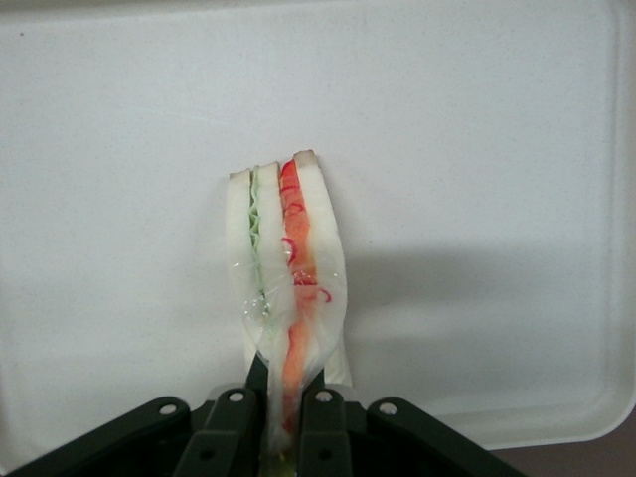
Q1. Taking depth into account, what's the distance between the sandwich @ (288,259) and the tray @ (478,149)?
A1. 0.130m

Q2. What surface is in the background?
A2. It is a pale, off-white tray with rounded corners.

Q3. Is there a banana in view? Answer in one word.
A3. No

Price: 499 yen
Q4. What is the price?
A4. The price is 499 yen.

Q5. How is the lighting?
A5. The lighting is soft and somewhat dim, with faint shadows.

